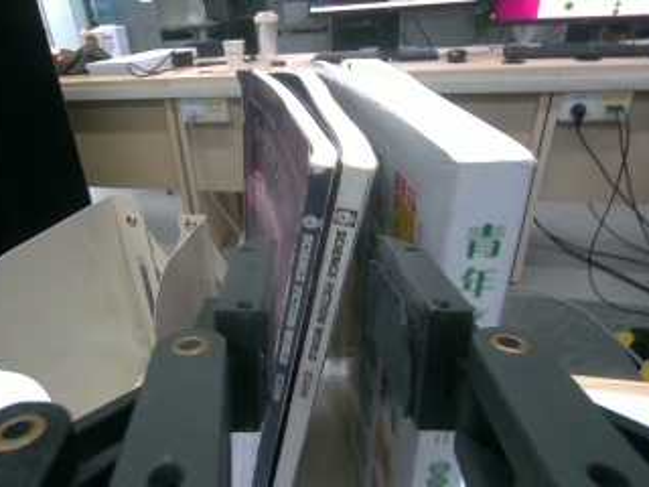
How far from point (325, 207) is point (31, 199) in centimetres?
154.7

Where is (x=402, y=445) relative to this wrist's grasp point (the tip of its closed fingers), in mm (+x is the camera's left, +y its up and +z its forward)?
(-26, -59, 33)

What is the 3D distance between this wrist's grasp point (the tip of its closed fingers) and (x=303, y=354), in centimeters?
2.5

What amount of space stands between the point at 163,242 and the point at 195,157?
1.838ft

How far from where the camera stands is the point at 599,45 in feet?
4.86

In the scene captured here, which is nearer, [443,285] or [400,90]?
[443,285]

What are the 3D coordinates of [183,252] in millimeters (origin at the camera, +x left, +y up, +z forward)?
(95, -6, 290)

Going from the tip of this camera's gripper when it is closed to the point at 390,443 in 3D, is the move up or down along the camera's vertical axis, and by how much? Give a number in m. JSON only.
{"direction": "down", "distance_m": 0.066}

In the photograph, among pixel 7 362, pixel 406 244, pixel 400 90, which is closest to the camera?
pixel 406 244

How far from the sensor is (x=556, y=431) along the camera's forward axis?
5.5cm

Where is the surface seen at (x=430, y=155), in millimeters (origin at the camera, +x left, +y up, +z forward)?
(-25, 21, 108)

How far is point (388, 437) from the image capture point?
16.5 centimetres

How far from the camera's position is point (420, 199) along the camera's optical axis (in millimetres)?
98

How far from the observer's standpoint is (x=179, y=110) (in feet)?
4.88

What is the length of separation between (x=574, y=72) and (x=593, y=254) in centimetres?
81.3

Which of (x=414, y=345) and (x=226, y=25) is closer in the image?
(x=414, y=345)

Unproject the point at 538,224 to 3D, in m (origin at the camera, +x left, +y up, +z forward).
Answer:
(-0.922, 0.083, 1.995)

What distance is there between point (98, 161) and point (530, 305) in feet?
5.41

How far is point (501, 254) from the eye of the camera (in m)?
0.11

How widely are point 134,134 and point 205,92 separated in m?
0.33

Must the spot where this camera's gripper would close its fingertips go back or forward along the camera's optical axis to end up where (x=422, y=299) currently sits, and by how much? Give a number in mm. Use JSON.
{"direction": "back", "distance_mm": 35}

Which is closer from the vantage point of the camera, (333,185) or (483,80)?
(333,185)

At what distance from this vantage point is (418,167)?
0.385ft

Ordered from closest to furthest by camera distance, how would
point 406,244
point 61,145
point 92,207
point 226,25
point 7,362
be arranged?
point 406,244
point 7,362
point 92,207
point 61,145
point 226,25

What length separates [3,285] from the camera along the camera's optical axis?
242 mm

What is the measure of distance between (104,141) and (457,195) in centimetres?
174.2

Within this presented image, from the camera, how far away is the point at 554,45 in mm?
1527
